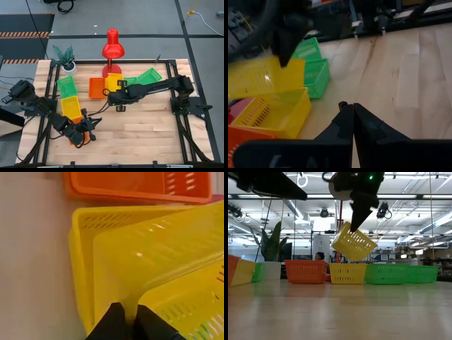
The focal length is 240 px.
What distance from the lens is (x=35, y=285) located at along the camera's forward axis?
228mm

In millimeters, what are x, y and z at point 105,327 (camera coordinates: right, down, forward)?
(-2, 23, 78)

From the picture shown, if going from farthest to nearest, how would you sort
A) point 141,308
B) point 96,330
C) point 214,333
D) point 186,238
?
point 214,333 → point 186,238 → point 141,308 → point 96,330

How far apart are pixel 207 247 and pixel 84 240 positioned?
0.119 metres

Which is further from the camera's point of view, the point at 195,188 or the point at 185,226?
the point at 195,188

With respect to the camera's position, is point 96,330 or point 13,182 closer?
point 96,330

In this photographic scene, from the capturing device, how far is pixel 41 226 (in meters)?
0.234

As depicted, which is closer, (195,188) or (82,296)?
(82,296)

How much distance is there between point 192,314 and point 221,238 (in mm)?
100

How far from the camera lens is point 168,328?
7.9 cm

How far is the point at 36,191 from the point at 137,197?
0.095 m

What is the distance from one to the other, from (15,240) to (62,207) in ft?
0.185

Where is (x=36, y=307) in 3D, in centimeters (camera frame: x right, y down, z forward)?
(-7.2, 4.9, 22.8)

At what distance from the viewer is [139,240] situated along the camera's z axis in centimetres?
12.2

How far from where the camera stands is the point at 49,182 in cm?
24.0

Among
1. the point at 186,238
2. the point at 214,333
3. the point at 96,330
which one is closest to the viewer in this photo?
the point at 96,330

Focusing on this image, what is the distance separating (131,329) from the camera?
8.8 cm

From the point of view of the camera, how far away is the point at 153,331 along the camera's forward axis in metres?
0.076

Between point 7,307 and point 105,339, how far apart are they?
17.5cm

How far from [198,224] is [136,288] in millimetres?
63

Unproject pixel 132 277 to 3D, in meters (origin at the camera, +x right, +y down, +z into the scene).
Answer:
(0.008, 0.008, 0.094)

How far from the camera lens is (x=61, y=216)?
9.59 inches

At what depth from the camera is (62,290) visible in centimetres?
24.1
